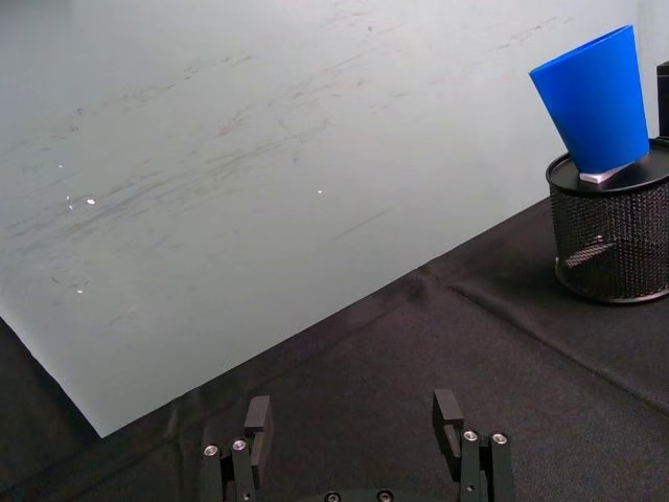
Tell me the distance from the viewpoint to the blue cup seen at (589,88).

approximately 26.0 centimeters

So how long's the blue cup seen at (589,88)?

approximately 8.5 centimeters

